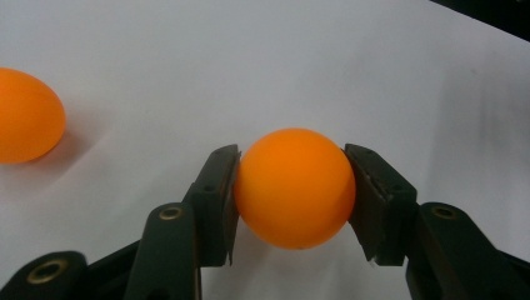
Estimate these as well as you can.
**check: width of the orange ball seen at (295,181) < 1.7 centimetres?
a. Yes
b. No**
b

